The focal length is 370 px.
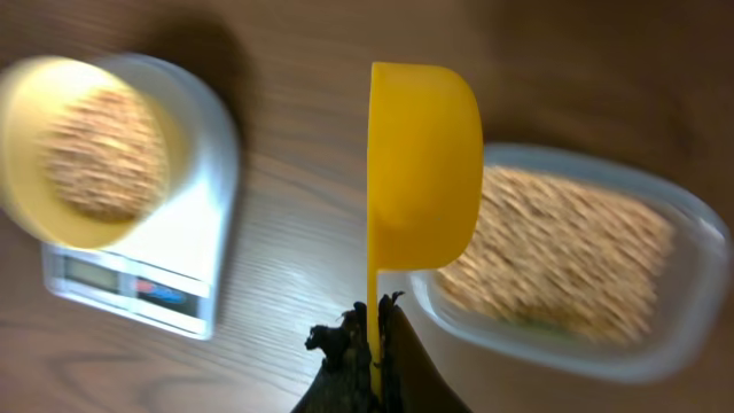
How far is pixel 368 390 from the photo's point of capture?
0.205ft

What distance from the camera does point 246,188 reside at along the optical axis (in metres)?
0.31

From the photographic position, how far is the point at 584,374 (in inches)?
11.51

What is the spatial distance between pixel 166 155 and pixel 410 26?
18.7 centimetres

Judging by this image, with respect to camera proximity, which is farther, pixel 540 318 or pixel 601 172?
pixel 540 318

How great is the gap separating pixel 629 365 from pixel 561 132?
0.15 metres

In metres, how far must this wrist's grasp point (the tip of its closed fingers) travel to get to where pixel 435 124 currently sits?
0.06

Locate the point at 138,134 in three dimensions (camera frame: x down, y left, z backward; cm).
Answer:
(-5.0, 16.0, -26.2)

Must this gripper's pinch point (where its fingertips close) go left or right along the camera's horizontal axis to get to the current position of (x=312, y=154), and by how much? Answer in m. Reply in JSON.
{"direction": "left", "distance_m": 0.040}

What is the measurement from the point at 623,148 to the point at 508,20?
122 millimetres

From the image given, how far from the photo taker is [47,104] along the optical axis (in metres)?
0.25

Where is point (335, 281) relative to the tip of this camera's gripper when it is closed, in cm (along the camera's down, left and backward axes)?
(2.9, 2.3, -21.4)

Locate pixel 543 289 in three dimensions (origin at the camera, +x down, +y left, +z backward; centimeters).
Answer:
(5.4, -11.4, -23.6)

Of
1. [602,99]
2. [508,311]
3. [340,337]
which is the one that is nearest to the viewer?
[340,337]

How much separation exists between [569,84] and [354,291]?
0.733ft

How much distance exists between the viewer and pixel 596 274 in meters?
0.24

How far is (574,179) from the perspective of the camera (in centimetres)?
21.7

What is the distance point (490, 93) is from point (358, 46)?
4.04 inches

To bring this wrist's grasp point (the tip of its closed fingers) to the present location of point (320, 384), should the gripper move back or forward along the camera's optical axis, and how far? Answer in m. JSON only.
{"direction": "back", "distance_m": 0.031}

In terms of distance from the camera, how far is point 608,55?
0.830 ft

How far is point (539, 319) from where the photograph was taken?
9.40 inches

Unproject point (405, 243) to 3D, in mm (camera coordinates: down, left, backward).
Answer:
(10, -11, -96)

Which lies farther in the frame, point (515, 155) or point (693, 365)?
point (693, 365)

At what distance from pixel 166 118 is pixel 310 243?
0.14 m

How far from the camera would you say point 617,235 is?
235 millimetres

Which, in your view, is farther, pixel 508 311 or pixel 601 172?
pixel 508 311

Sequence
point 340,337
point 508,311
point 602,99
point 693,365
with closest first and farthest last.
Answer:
point 340,337 < point 508,311 < point 602,99 < point 693,365
